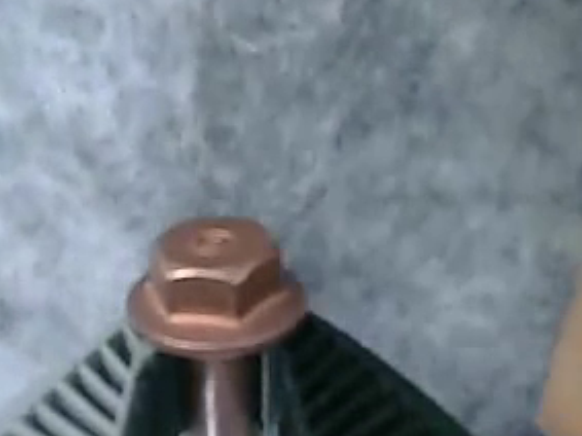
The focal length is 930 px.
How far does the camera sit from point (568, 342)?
135mm

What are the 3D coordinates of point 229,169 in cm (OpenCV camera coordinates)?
(-0.8, -0.7, 12.5)

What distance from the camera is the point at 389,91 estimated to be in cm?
12.2

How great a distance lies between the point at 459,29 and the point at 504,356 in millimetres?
51

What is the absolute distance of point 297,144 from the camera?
124 mm

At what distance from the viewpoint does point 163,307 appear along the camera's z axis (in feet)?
0.360

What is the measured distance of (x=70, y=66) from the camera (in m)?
0.118

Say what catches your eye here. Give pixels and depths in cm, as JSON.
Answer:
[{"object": "clamped bolt", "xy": [219, 284], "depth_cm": 10.6}]

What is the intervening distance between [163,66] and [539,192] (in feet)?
0.177

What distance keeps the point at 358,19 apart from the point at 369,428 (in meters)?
0.051

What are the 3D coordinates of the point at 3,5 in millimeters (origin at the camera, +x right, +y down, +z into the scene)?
(-35, -26, 114)

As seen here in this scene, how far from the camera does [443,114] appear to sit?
0.406ft

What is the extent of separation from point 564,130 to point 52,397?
0.074 meters

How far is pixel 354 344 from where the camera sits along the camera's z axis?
115 mm

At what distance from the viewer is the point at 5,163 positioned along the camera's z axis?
0.401 feet
